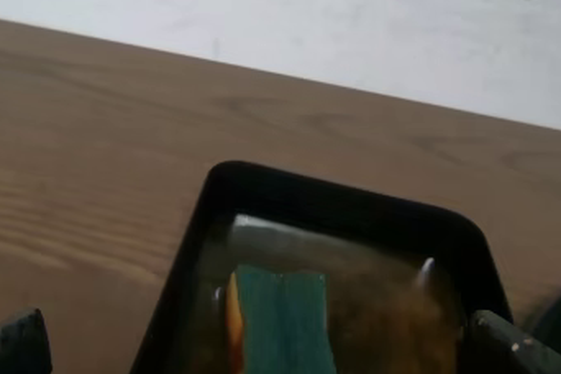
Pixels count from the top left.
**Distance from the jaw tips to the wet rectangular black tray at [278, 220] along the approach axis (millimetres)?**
245 mm in the pointing direction.

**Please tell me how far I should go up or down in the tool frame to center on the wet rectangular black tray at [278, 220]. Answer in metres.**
For the arm to point straight at the wet rectangular black tray at [278, 220], its up/down shift in the gripper's own frame is 0.138 m down.

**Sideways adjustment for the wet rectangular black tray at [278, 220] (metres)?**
Roughly 0.016 m right for the wet rectangular black tray at [278, 220].

